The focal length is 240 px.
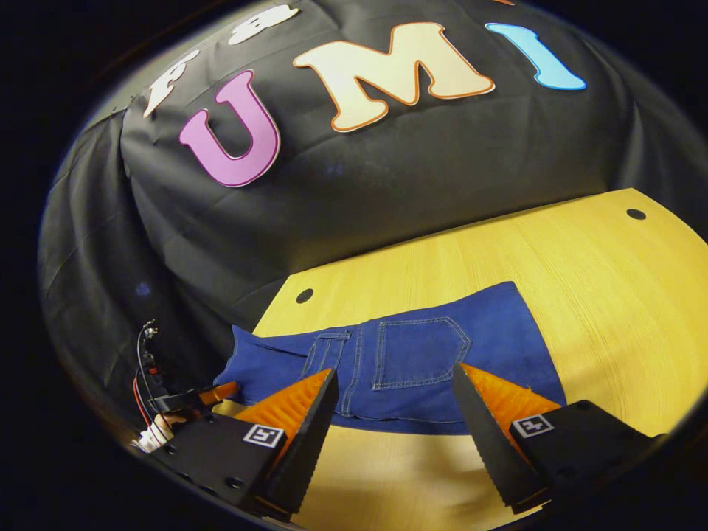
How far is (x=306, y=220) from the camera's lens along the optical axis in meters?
0.603

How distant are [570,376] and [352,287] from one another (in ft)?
1.582

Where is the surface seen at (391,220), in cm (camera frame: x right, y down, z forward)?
(8.9, -12.4, 56.6)

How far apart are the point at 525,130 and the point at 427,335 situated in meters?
0.515

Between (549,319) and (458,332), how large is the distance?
138mm

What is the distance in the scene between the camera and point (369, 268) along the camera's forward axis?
595 mm

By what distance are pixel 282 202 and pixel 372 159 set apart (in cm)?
25.7

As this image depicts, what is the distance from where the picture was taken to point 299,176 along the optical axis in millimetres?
522

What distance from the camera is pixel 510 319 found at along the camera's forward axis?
24.2 cm

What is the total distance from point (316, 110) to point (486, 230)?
0.491 metres

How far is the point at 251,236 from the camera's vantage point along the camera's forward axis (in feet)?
2.189

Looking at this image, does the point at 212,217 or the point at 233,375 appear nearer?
the point at 233,375

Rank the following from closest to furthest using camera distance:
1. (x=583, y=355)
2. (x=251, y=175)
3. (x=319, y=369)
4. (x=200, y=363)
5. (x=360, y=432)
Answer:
1. (x=583, y=355)
2. (x=360, y=432)
3. (x=319, y=369)
4. (x=251, y=175)
5. (x=200, y=363)

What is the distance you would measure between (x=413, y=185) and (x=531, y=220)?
0.288m

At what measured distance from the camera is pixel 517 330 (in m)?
0.225

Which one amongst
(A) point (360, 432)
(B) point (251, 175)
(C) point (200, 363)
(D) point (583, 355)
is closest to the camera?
(D) point (583, 355)

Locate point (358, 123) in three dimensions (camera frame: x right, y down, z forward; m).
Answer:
(-0.003, -0.337, 0.418)

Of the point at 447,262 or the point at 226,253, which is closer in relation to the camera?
the point at 447,262

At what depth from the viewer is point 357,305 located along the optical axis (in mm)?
497

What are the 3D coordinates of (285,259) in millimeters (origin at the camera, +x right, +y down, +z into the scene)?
(-210, -20, 711)

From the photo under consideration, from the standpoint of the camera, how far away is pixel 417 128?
15.95 inches

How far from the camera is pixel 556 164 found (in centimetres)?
35.1

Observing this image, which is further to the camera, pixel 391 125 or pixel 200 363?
pixel 200 363
